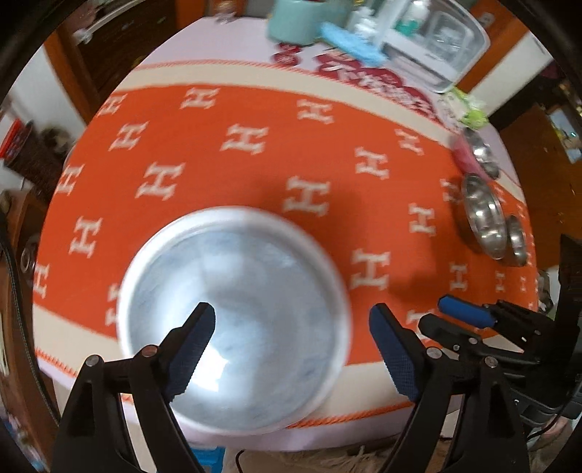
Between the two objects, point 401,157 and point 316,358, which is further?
point 401,157

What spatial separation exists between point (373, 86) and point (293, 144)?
276 mm

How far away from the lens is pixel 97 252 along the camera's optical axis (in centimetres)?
18.5

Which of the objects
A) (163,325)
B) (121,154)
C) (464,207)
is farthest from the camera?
(464,207)

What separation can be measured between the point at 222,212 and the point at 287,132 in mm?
146

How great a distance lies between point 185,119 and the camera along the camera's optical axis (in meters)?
0.245

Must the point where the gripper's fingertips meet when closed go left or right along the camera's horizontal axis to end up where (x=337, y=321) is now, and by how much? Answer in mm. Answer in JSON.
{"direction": "right", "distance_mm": 46}

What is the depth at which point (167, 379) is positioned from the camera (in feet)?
0.199

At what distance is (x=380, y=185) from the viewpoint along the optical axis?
278 millimetres

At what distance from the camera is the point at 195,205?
0.727 feet

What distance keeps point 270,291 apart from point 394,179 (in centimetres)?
23.3

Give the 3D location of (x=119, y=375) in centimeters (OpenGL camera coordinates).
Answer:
(-6.3, -4.8, -5.4)

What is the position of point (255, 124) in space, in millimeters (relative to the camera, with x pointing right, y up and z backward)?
(-46, 160, -262)

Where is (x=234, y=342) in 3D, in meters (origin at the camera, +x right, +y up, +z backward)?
(-0.050, -0.087, -0.185)

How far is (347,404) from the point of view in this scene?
0.659 feet

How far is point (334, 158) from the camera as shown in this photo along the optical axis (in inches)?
10.71

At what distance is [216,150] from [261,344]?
8.71 inches

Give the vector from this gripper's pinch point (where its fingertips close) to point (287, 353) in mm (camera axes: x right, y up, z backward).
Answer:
(-2, -64, -60)

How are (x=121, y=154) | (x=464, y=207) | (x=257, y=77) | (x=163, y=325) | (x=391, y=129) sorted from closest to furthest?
1. (x=163, y=325)
2. (x=121, y=154)
3. (x=464, y=207)
4. (x=257, y=77)
5. (x=391, y=129)

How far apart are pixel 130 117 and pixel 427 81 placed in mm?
691

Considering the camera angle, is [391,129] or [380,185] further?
[391,129]

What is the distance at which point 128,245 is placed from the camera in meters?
0.196

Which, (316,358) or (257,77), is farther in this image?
(257,77)

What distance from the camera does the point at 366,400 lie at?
0.674 feet

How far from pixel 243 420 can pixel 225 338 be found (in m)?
0.084

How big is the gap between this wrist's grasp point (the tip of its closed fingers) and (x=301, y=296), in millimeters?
77

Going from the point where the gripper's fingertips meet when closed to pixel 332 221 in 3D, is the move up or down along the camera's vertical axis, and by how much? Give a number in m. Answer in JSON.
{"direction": "up", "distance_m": 0.063}
